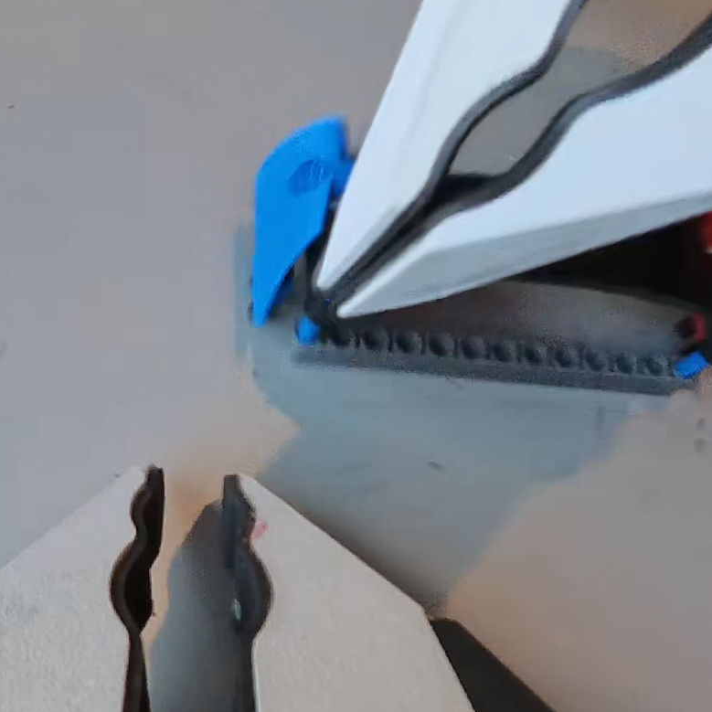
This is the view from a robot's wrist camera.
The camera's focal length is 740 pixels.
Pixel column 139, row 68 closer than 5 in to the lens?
No.
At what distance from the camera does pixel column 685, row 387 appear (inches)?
About 8.5 in.
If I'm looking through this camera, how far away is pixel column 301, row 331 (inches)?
Maybe 7.2 in.
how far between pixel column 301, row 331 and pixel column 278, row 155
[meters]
About 0.037 m apart.
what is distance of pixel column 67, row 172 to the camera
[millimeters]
Maybe 185 mm.
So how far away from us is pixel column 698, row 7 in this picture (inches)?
Estimated at 11.7 in.
